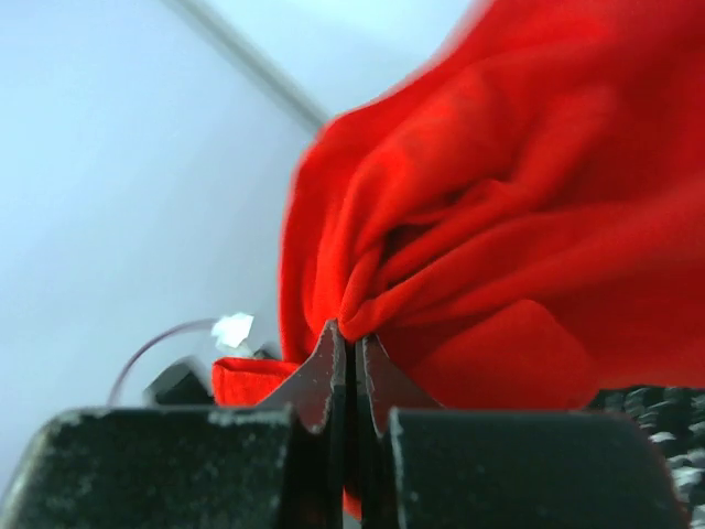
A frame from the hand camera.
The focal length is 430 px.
- Estimate how far pixel (x=512, y=287) lies from the red t-shirt at (x=496, y=243) in the physical scene. I need it in centimetres. Digits only.
= 1.5
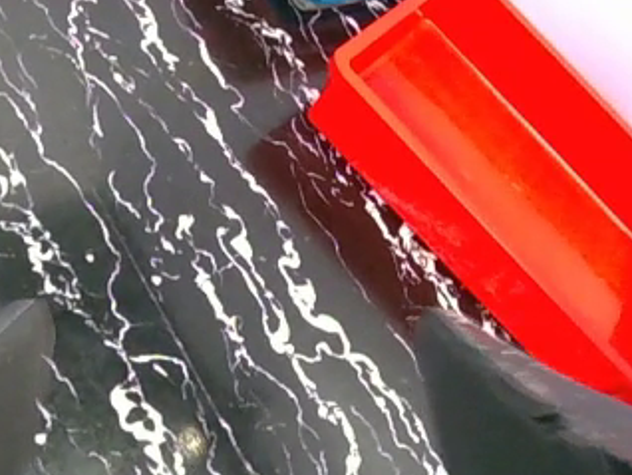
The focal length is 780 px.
- Estimate how far the red bin at (x=388, y=36) lies from pixel (x=247, y=72) in the physical scene. I need it in centimetres. Digits only.
= 13.6
